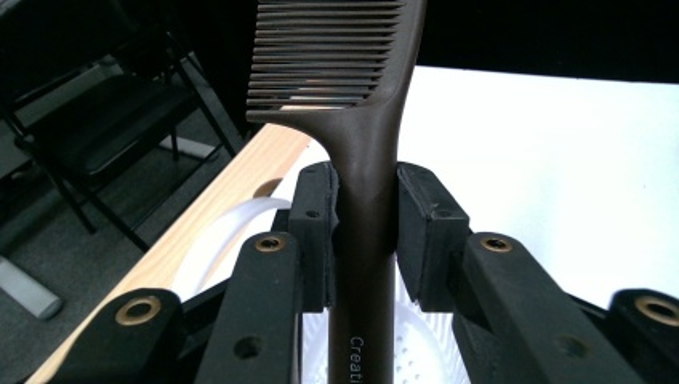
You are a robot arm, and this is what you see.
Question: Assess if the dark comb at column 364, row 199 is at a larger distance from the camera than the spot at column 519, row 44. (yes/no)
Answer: No

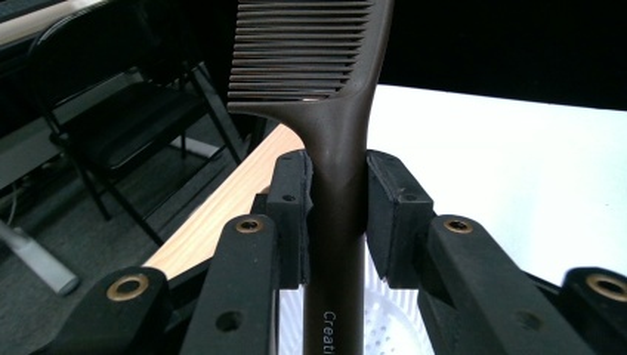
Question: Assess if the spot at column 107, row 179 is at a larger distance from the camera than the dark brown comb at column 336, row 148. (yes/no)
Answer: Yes

